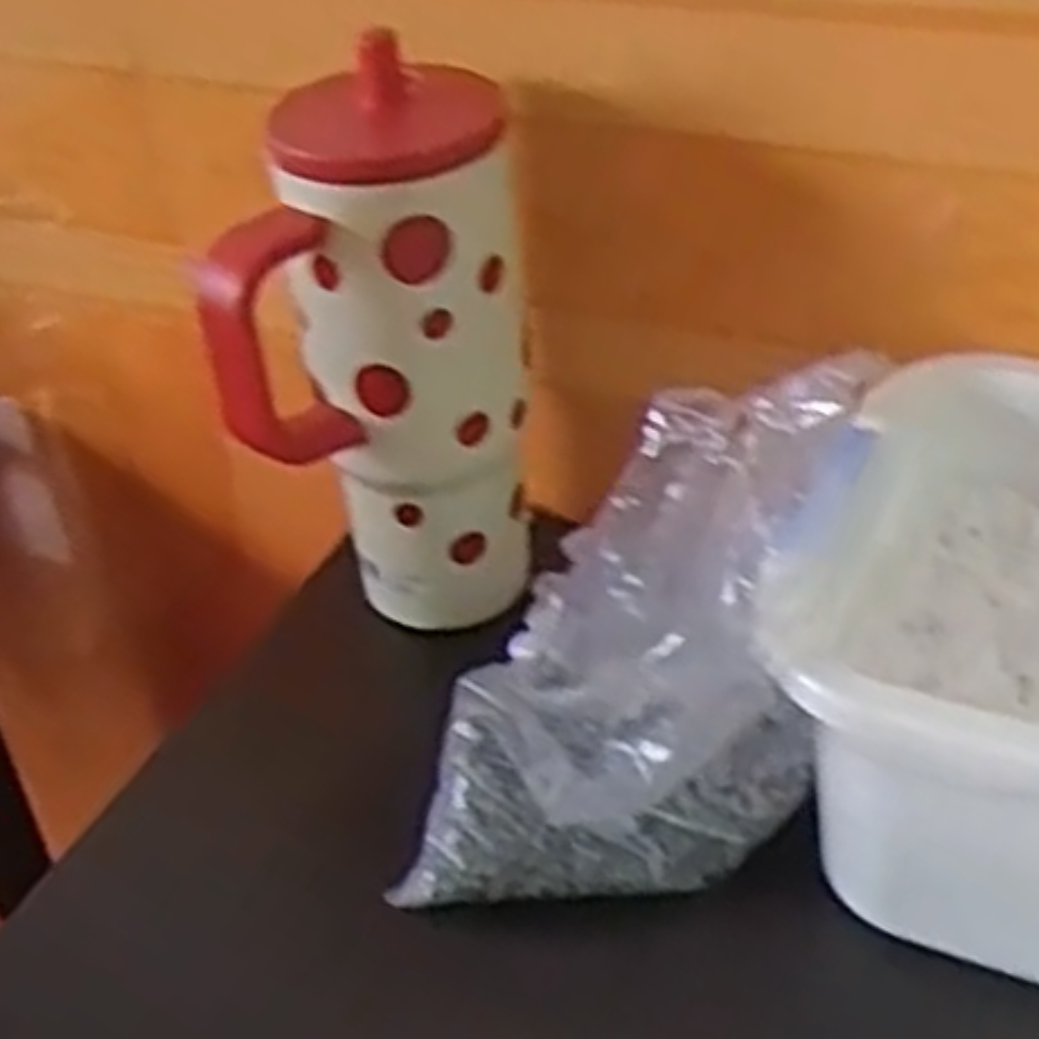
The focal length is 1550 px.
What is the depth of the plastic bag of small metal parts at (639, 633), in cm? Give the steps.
Edge pixels: (889, 366), (389, 901)
Actual size ~ 24.0 cm
Size in the image = sqrt((889 - 389)**2 + (901 - 366)**2) = 732 px
Distance from the camera = focal length * actual size / size in the image = 1550 * 24.0 / 732 = 50.8 cm
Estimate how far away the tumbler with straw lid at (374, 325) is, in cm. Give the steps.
Edge pixels: (385, 30), (393, 624)
Actual size ~ 22.5 cm
Size in the image = sqrt((393 - 385)**2 + (624 - 30)**2) = 594 px
Distance from the camera = focal length * actual size / size in the image = 1550 * 22.5 / 594 = 58.7 cm
